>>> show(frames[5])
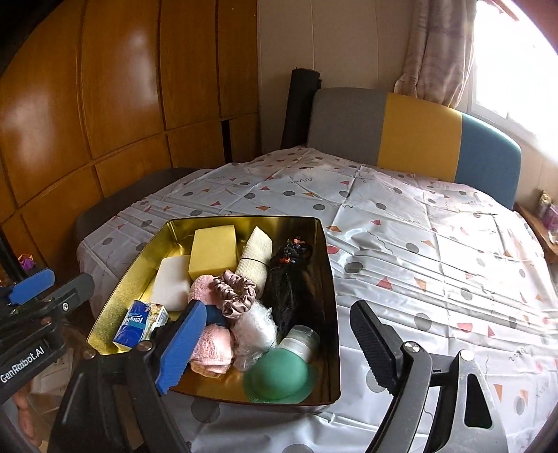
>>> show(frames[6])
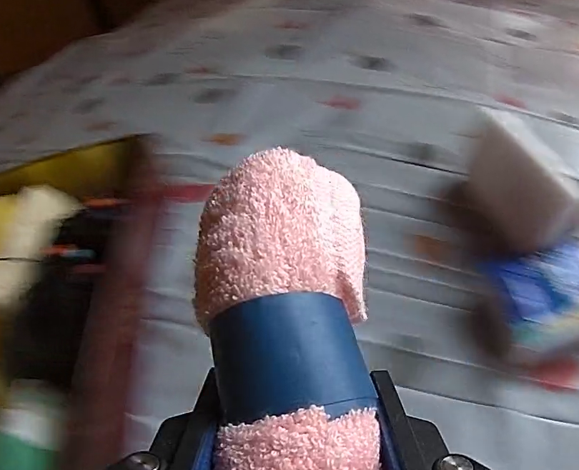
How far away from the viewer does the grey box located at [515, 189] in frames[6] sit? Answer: It's about 24.0 cm away.
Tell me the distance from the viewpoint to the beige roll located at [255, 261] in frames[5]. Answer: 28.2 cm or so.
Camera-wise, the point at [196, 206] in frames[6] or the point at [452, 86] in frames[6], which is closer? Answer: It looks like the point at [196, 206] in frames[6] is nearer.
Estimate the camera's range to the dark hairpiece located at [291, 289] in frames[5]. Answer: I'd say 23.3 cm.
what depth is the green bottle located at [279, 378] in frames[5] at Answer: 15.8 cm, roughly.
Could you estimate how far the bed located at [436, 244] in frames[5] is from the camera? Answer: I'd say 36.4 cm.
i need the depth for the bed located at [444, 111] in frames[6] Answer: It's about 36.0 cm away.
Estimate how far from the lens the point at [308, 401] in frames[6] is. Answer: It's 8.3 cm away.
